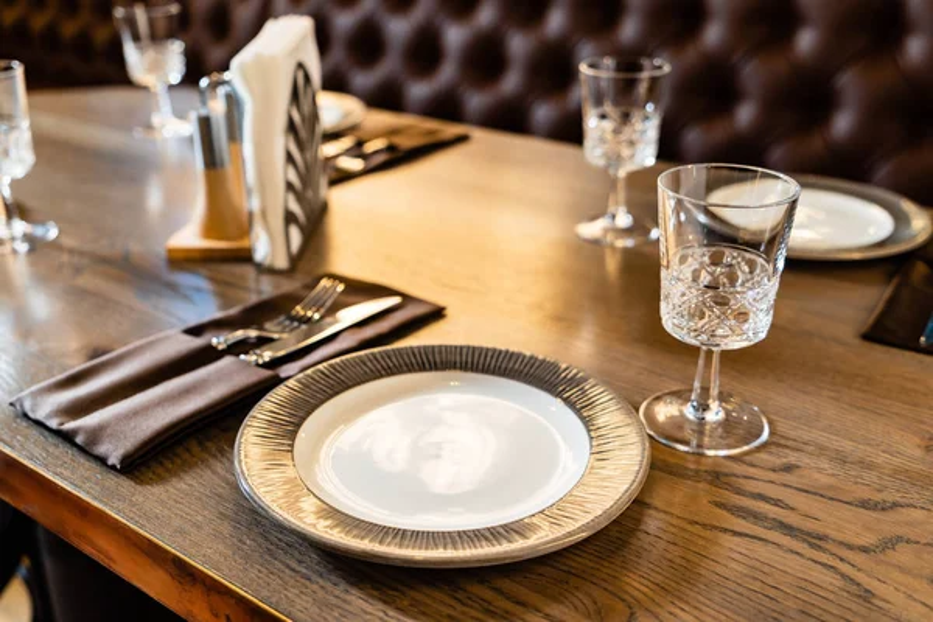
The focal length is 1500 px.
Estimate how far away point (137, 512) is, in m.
0.753
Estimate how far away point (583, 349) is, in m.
0.896
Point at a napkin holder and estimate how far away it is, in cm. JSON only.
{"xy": [280, 137], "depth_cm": 100.0}
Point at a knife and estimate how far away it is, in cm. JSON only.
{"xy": [321, 330], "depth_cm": 90.8}
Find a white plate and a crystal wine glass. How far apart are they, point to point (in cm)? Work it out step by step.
White plate: pixel (443, 454), depth ≈ 78.4 cm
Crystal wine glass: pixel (719, 293), depth ≈ 79.3 cm
Offset in the image plane ≈ 16.9 cm
Depth offset = 79.3 - 78.4 = 0.9 cm
Distance = √(offset in the image plane² + depth offset²) = √(16.9² + 0.9²) = 16.9 cm
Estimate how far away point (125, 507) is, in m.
0.756
